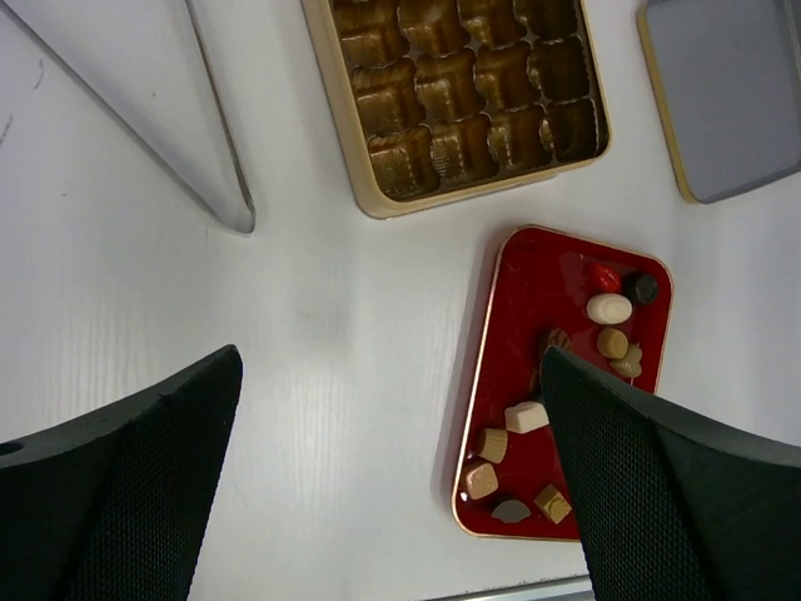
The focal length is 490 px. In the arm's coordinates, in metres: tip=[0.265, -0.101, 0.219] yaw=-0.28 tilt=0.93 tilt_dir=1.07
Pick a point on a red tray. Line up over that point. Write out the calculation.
Red tray: pixel (541, 293)
Spot straight below the gripper: (312, 336)
Gap right in the picture ≈ 0.182 m
Gap up in the picture ≈ 0.032 m
Picture right, in the arm's axes = (cos(yaw), sin(yaw)) = (cos(-0.28), sin(-0.28)) = (0.961, -0.276)
Picture up, in the arm's axes = (-sin(yaw), cos(yaw)) = (0.276, 0.961)
Move = gap right × picture right + gap up × picture up = 0.182 × (0.961, -0.276) + 0.032 × (0.276, 0.961) = (0.184, -0.019) m
Target = tip + move = (0.265, -0.101) + (0.184, -0.019) = (0.449, -0.120) m
Distance to move = √(0.184² + (-0.019)²) = 0.185 m
Lined up before the move (within 0.02 m)? 0.185 ≥ 0.02, so no
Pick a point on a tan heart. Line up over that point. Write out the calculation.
Tan heart: pixel (627, 366)
Spot straight below the gripper: (312, 336)
Gap right in the picture ≈ 0.260 m
Gap up in the picture ≈ -0.029 m
Picture right, in the arm's axes = (cos(yaw), sin(yaw)) = (cos(-0.28), sin(-0.28)) = (0.961, -0.276)
Picture up, in the arm's axes = (-sin(yaw), cos(yaw)) = (0.276, 0.961)
Move = gap right × picture right + gap up × picture up = 0.260 × (0.961, -0.276) + (-0.029) × (0.276, 0.961) = (0.242, -0.100) m
Target = tip + move = (0.265, -0.101) + (0.242, -0.100) = (0.507, -0.201) m
Distance to move = √(0.242² + (-0.100)²) = 0.262 m
Lined up before the move (within 0.02 m)? 0.262 ≥ 0.02, so no
